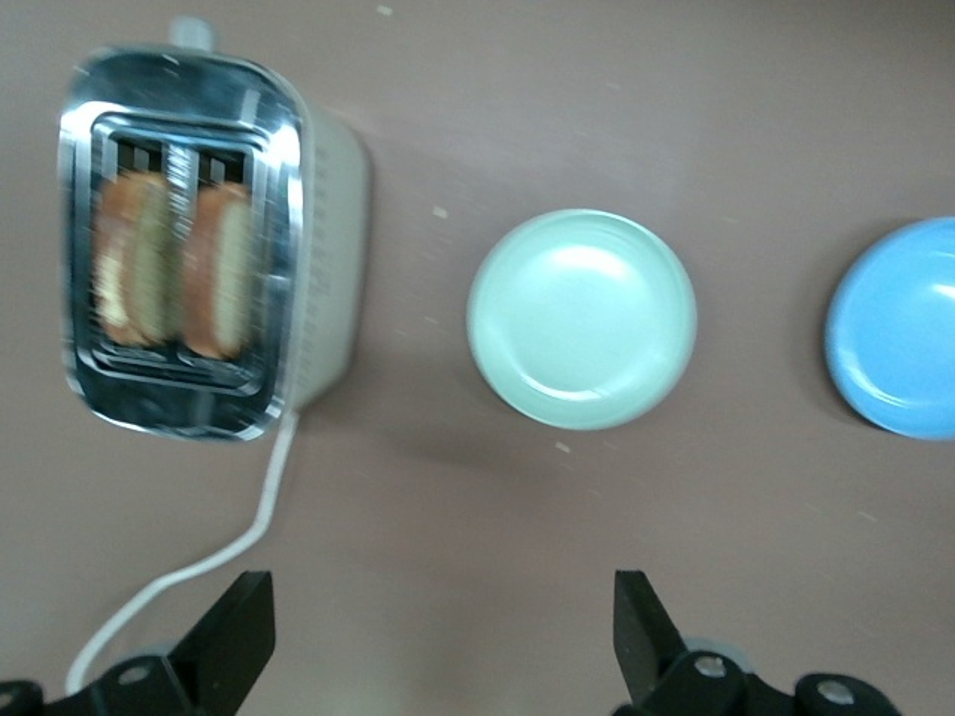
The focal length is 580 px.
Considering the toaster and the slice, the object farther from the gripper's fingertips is the toaster.
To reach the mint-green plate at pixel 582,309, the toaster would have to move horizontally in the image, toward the right.
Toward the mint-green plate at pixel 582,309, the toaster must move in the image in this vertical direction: down.
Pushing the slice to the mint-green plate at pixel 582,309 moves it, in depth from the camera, farther
